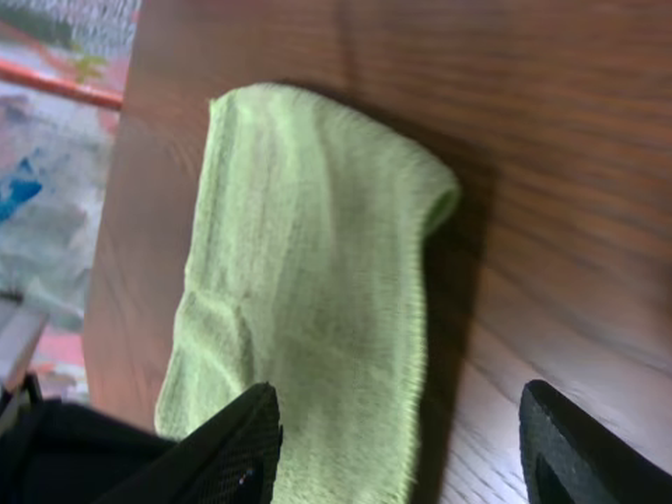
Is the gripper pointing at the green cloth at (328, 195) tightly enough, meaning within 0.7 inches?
No.

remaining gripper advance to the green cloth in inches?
5.8

